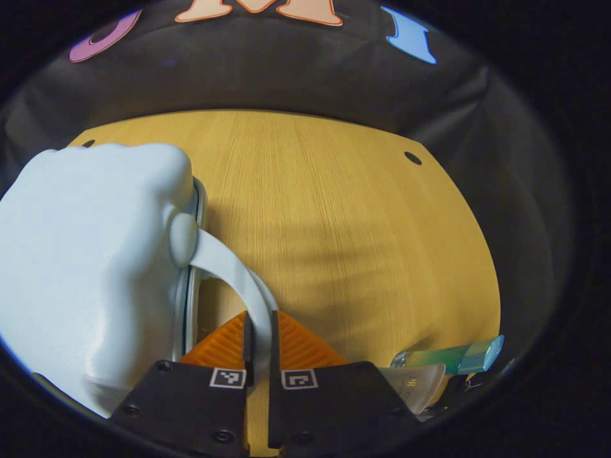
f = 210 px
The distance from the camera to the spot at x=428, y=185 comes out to 40.5 cm.
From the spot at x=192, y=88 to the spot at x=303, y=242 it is 46.4 cm.
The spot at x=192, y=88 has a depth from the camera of 30.8 cm.
